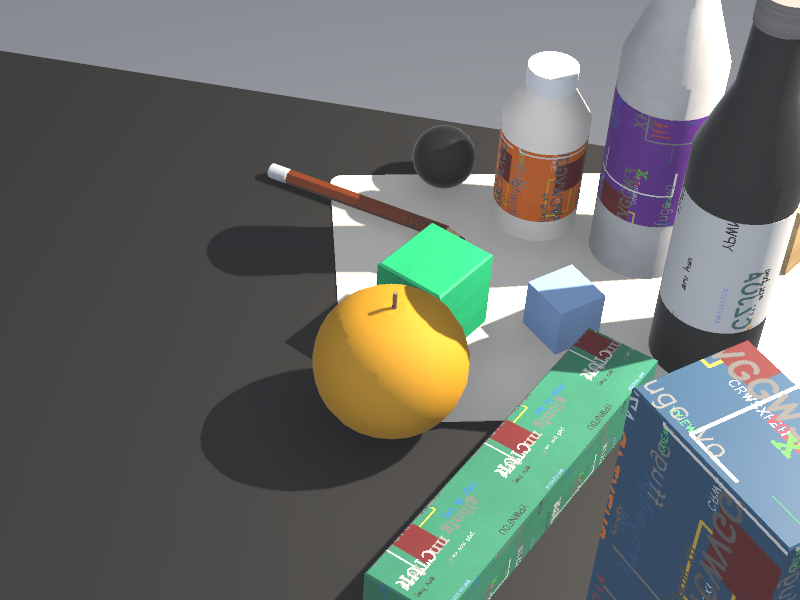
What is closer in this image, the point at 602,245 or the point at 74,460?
the point at 74,460

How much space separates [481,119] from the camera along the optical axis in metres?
2.45

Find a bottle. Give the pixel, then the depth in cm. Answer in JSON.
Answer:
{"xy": [542, 151], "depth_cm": 86.5}

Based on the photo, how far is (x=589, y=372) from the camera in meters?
0.78

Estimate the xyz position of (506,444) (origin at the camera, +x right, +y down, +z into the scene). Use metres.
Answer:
(0.053, 0.071, 0.735)

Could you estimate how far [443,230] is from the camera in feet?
2.73

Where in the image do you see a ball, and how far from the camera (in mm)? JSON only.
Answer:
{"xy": [444, 156], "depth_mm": 916}

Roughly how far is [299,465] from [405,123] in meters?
0.31

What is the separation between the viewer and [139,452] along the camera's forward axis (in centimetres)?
76.8

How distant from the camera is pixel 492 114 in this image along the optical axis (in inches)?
96.91

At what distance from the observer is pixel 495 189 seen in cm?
91.0

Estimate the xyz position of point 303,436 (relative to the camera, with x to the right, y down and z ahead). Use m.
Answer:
(-0.051, 0.072, 0.782)

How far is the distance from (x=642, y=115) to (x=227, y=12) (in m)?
1.94

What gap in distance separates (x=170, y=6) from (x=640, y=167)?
1959 millimetres

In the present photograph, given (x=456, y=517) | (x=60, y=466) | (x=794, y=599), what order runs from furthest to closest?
1. (x=60, y=466)
2. (x=456, y=517)
3. (x=794, y=599)

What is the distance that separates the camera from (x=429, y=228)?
32.75 inches

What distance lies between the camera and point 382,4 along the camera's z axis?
106.43 inches

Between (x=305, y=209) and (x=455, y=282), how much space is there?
159 millimetres

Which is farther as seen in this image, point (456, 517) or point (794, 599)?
point (456, 517)
